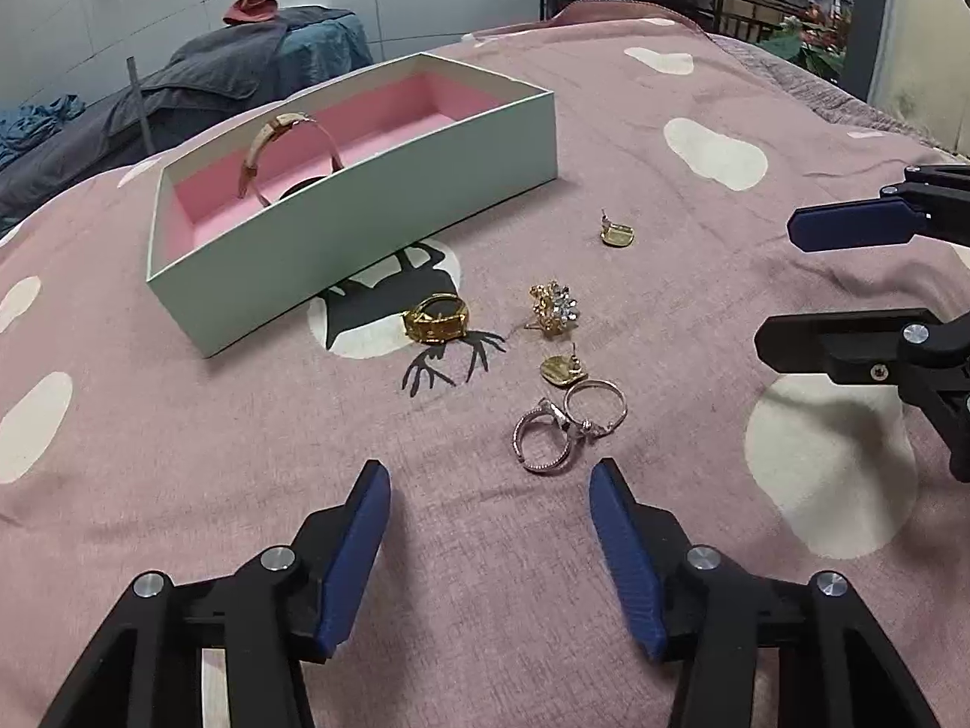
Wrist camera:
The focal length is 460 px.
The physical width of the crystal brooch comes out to 0.017 m.
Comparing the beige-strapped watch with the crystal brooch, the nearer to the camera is the crystal brooch.
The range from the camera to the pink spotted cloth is 0.126 m.
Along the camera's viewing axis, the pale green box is 0.187 m out.
